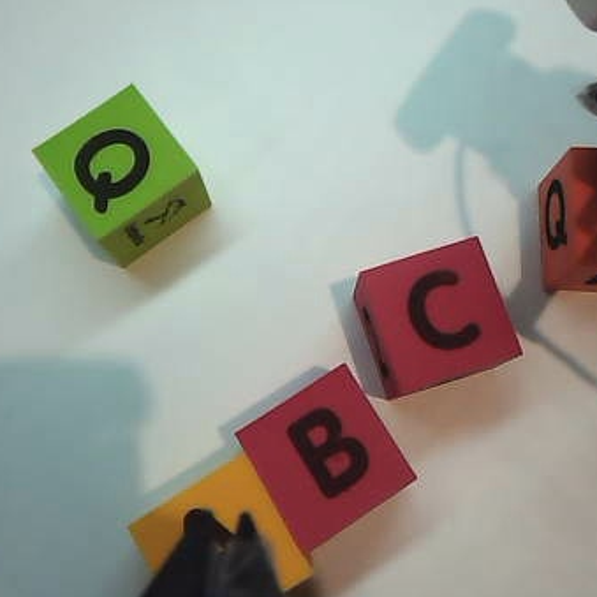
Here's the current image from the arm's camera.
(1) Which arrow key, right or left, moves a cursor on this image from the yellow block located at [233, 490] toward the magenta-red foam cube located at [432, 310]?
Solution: right
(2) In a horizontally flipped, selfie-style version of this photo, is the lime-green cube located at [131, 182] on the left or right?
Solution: right
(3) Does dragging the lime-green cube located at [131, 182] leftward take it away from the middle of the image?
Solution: yes
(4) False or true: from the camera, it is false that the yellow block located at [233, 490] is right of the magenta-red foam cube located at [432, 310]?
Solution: true
